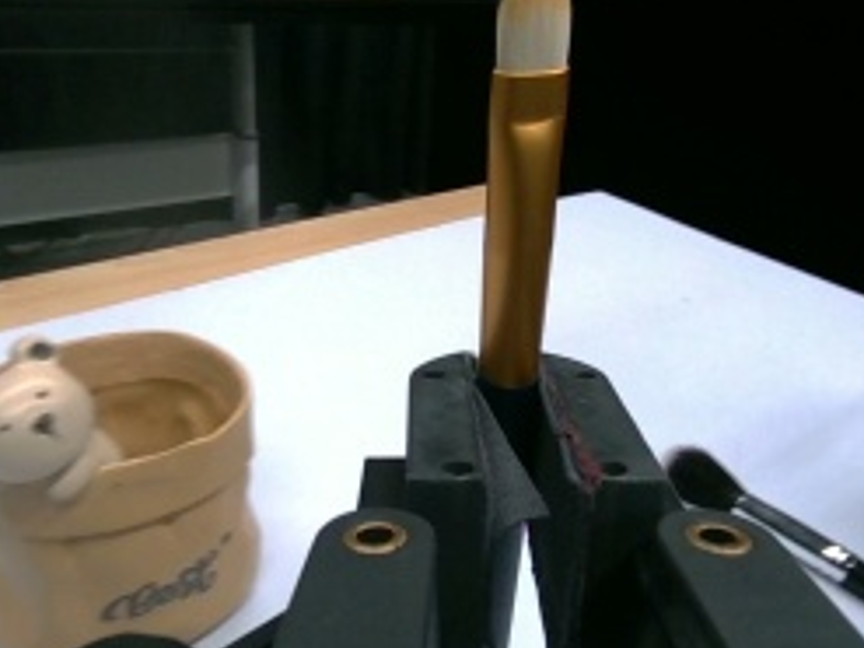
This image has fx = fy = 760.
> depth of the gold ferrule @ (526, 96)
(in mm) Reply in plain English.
Looking through the camera, the gold ferrule @ (526, 96) is about 88 millimeters away.
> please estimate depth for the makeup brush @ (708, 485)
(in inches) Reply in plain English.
The makeup brush @ (708, 485) sits 12.1 inches from the camera.
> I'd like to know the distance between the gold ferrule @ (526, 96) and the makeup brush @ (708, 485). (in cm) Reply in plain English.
The makeup brush @ (708, 485) lies at a distance from the gold ferrule @ (526, 96) of about 25.5 centimeters.
